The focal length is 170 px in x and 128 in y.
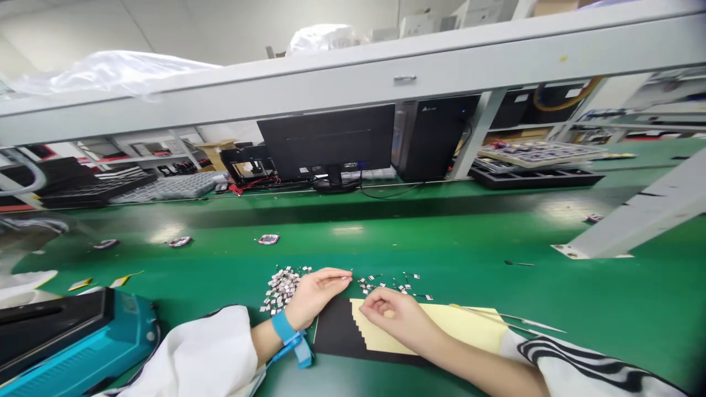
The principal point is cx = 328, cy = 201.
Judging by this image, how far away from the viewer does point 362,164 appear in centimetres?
64.9

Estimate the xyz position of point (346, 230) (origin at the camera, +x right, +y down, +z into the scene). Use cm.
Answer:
(5.0, 10.5, 46.5)

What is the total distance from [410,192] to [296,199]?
1.377 ft

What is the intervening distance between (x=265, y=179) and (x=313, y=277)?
609mm

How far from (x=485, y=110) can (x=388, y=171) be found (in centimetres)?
35.0

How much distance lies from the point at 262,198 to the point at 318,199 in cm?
23.8

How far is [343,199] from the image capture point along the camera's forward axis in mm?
614

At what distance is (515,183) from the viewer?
21.96 inches

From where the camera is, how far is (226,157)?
2.312 ft

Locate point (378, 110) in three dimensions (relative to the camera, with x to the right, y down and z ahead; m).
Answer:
(0.159, -0.385, 0.540)

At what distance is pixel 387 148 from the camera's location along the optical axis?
2.035 ft

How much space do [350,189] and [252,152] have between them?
0.449 meters

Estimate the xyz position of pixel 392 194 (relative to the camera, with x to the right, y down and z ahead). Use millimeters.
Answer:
(230, -37, 615)

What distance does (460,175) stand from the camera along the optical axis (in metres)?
0.647

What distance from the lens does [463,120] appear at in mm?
519

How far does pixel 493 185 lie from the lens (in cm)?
56.9

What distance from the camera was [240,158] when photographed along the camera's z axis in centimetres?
70.6
